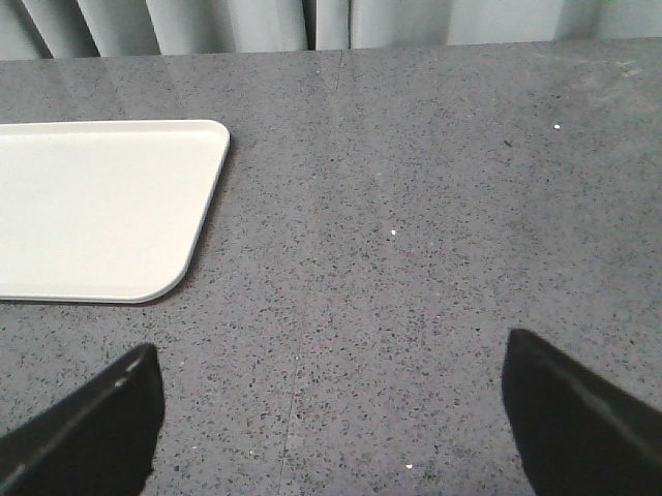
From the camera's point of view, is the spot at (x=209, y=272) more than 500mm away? Nope
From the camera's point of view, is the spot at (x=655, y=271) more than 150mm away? Yep
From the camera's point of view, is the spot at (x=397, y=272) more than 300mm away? Yep
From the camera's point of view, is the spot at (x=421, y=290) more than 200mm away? Yep
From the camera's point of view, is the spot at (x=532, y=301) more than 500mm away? Nope
